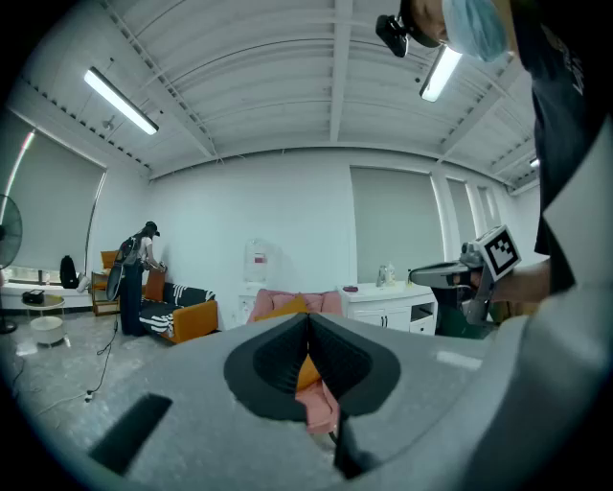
<question>From where the camera stands, is the pillow seen at x=284, y=309 or point x=314, y=123 closer?</question>
<answer>The pillow seen at x=284, y=309</answer>
<question>Looking at this photo, would you say point x=223, y=134 is nearer to the camera than point x=207, y=188? Reply YES or NO.</question>
<answer>YES</answer>
<question>distance from point x=281, y=155 to the pillow seen at x=284, y=309? Write numbers in words.</question>
<answer>Seven feet</answer>
